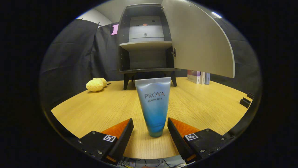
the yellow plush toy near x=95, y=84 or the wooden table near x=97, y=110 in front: the wooden table
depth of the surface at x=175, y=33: 30.7 cm
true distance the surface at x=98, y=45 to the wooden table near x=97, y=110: 113.1 cm
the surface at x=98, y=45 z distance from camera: 75.7 cm
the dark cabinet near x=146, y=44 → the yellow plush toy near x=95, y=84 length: 42.6 cm
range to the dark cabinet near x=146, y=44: 38.9 cm
